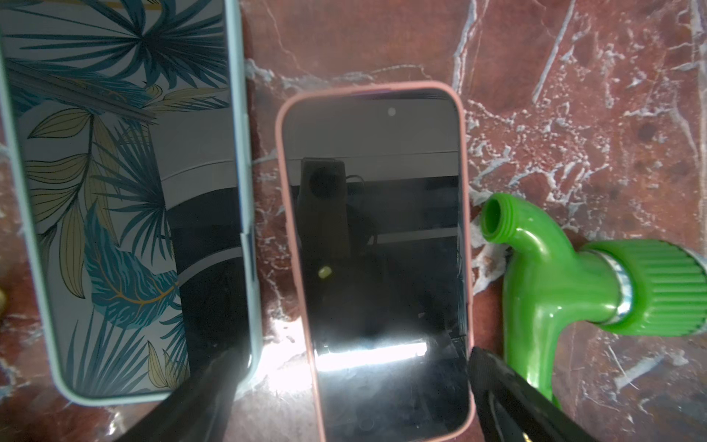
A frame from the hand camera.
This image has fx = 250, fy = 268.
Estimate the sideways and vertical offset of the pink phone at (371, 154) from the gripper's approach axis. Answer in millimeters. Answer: right 8 mm / up 65 mm
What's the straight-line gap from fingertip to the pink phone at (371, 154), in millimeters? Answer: 76 mm
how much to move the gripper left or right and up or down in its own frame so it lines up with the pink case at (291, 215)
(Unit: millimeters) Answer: left 25 mm / up 45 mm
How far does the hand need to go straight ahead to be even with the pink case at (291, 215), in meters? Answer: 0.026 m
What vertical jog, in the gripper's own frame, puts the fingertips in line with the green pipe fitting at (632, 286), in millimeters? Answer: up 23 mm
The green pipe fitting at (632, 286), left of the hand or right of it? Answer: right
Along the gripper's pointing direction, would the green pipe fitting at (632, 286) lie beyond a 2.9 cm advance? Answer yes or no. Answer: no
